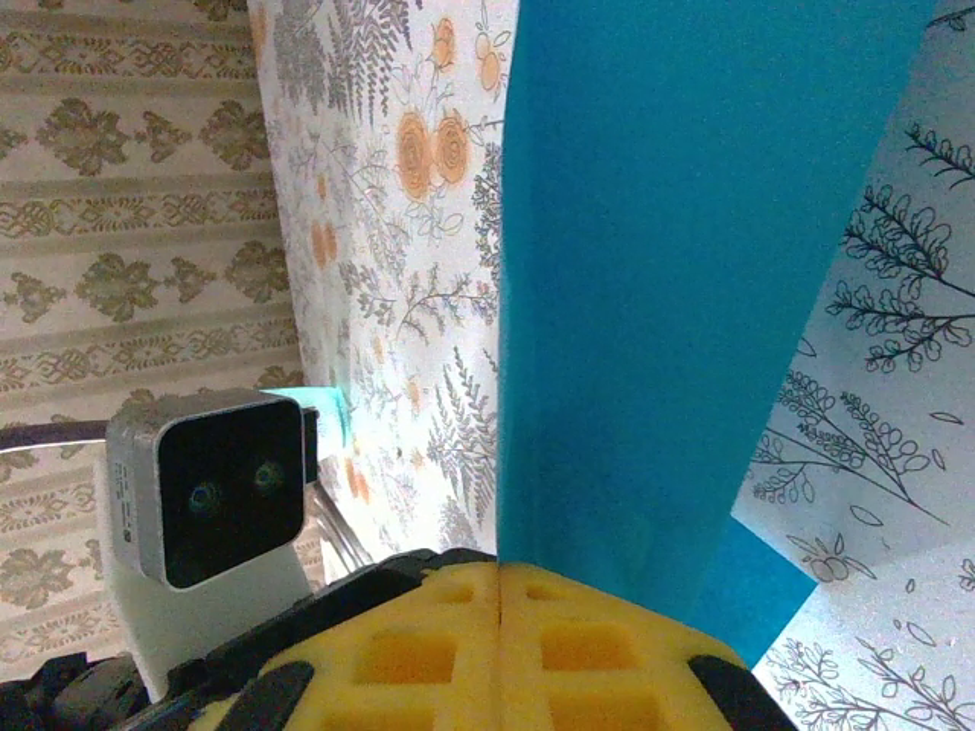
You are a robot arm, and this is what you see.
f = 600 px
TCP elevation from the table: 79 mm
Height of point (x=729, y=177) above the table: 24 mm
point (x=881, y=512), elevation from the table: 0 mm
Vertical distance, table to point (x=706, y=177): 28 mm
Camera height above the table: 116 mm
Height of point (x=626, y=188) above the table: 42 mm
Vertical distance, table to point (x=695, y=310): 29 mm
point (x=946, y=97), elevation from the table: 0 mm
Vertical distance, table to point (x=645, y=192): 38 mm
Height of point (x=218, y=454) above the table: 111 mm
